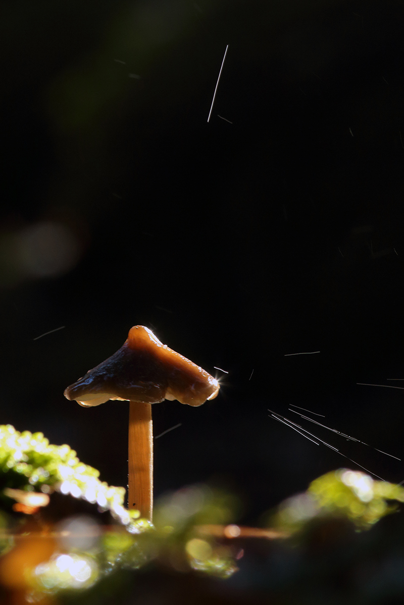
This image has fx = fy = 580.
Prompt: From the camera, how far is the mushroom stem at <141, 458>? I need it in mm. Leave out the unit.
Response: 140

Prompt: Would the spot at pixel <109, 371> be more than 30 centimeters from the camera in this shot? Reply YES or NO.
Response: NO

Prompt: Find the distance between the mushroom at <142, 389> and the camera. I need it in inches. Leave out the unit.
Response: 5.1

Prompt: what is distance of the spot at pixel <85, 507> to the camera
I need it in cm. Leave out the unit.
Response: 9.4

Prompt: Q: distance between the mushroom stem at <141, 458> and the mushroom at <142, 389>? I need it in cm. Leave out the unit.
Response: 2.1

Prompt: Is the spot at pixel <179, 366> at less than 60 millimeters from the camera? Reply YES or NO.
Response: NO

